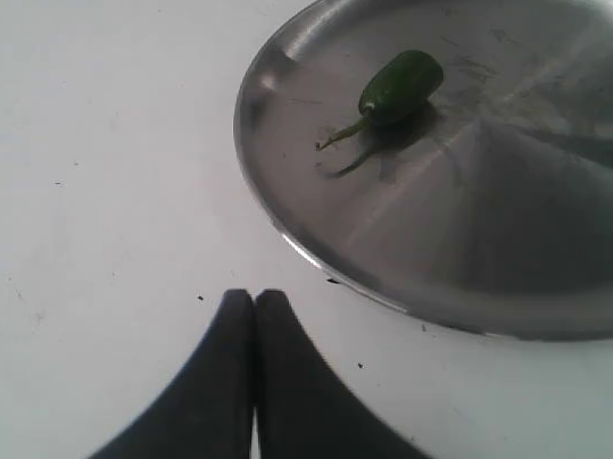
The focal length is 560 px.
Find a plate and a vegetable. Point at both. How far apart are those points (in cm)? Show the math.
Plate: pixel (522, 264), depth ≈ 23.5 cm
Vegetable: pixel (399, 85), depth ≈ 28.7 cm
Offset across the image ≈ 9.1 cm
Depth offset = 28.7 - 23.5 = 5.2 cm
Straight-line distance = sqrt(offset across the image^2 + depth offset^2) = sqrt(9.1^2 + 5.2^2) = 10.5 cm
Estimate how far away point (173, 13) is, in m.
0.411
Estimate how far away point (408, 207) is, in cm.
26.3
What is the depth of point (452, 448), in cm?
19.4
